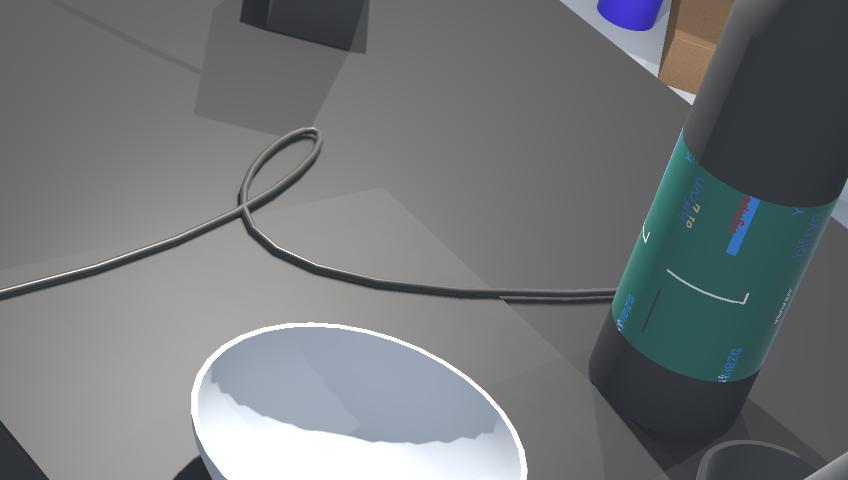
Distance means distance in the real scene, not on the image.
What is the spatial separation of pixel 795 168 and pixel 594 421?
0.184 meters

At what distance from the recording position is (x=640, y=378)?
4.103 ft

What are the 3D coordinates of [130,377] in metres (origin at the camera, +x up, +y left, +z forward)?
(-0.069, 0.147, 1.173)

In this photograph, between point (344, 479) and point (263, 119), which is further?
point (263, 119)

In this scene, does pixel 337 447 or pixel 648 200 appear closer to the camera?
pixel 337 447

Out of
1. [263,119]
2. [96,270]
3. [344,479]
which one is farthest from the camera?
[263,119]

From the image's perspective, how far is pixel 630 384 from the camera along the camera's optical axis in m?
1.256

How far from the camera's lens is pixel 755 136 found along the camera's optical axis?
1162 millimetres

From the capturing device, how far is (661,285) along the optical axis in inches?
48.21

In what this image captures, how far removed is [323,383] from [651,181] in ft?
1.224

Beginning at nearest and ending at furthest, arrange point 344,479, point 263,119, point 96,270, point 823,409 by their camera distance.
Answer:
point 344,479 < point 96,270 < point 823,409 < point 263,119

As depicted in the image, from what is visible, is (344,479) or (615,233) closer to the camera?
(344,479)

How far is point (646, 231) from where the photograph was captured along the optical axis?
1237mm

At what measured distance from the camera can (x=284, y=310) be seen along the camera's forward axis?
1.256m

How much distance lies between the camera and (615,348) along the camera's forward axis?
4.136 ft

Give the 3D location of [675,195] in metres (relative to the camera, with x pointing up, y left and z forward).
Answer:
(0.023, -0.130, 1.208)

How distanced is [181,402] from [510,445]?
0.543 ft

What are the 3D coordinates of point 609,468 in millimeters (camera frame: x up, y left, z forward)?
(-119, -97, 1223)

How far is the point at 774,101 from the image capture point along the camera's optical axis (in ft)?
3.774

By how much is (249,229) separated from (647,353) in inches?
9.21

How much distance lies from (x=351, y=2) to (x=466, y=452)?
0.417 metres

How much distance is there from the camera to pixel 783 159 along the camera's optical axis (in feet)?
3.819

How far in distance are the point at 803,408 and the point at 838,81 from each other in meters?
0.251
